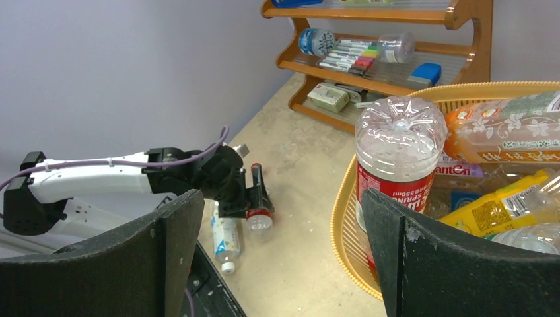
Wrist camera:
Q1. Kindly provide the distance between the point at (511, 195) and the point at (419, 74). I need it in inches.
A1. 12.2 inches

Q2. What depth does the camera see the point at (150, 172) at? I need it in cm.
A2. 50.4 centimeters

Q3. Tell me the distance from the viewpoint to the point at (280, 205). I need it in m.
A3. 0.734 meters

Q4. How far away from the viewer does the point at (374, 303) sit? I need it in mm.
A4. 508 millimeters

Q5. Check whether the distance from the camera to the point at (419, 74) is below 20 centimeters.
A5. No

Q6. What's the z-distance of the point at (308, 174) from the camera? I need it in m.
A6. 0.746 meters

